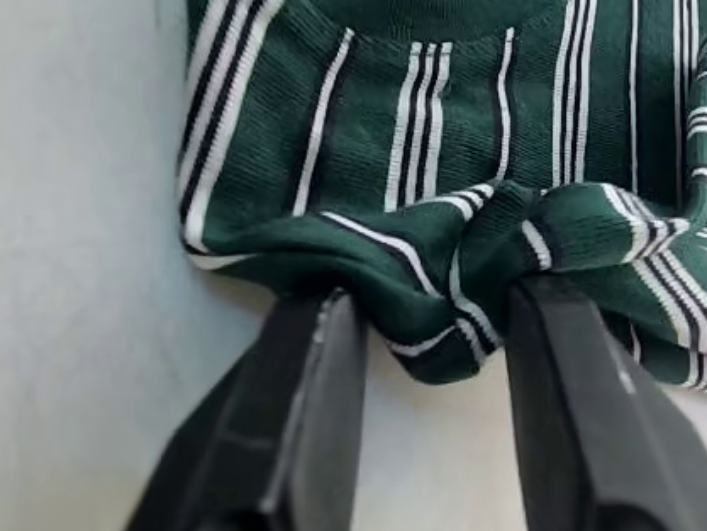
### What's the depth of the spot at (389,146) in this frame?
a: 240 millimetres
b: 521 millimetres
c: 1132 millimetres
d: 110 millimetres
d: 110 millimetres

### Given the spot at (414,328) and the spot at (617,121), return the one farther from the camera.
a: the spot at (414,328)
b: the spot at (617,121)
b: the spot at (617,121)

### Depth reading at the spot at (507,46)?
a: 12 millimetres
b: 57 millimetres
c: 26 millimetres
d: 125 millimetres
d: 125 millimetres

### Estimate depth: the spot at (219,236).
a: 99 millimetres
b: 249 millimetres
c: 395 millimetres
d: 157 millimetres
a: 99 millimetres

